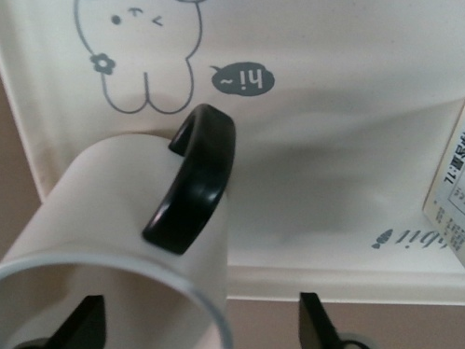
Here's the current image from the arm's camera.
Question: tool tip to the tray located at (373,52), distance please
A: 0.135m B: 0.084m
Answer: A

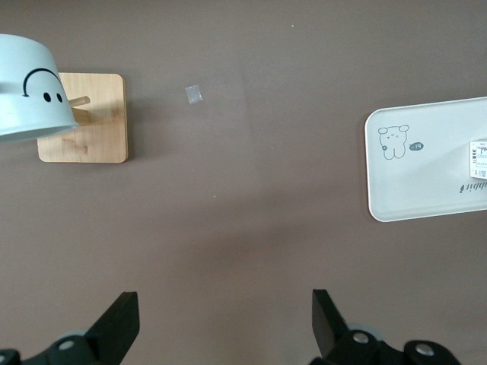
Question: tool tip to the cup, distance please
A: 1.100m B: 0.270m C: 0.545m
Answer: B

